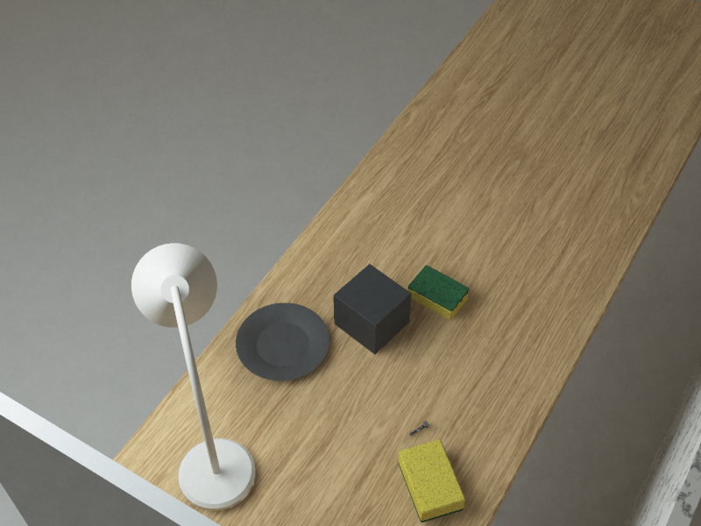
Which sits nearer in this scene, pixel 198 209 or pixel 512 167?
pixel 512 167

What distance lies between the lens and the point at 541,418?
1.540 m

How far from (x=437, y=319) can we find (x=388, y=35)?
2033 mm

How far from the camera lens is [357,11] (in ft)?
11.685

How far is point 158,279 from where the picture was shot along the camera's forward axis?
1396mm

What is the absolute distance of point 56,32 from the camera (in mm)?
3491

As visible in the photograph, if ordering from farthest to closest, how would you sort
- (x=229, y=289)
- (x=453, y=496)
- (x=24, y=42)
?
(x=24, y=42) > (x=229, y=289) > (x=453, y=496)

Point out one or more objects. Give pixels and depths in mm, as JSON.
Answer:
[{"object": "plate", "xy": [282, 341], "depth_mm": 1628}, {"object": "sponge", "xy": [431, 480], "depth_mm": 1435}]

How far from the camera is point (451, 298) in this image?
5.406 feet

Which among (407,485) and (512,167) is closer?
(407,485)

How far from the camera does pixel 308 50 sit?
3427 mm

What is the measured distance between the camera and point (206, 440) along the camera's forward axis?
139.2 cm

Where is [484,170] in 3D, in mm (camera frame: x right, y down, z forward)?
(258, -179, 1877)

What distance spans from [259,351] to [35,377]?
1210mm

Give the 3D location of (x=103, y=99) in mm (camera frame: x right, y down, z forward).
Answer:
(-831, -551, 3272)

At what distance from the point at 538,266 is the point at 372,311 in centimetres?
34.9

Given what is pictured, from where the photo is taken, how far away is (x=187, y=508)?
0.952 m

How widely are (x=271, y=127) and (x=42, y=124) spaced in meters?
0.755
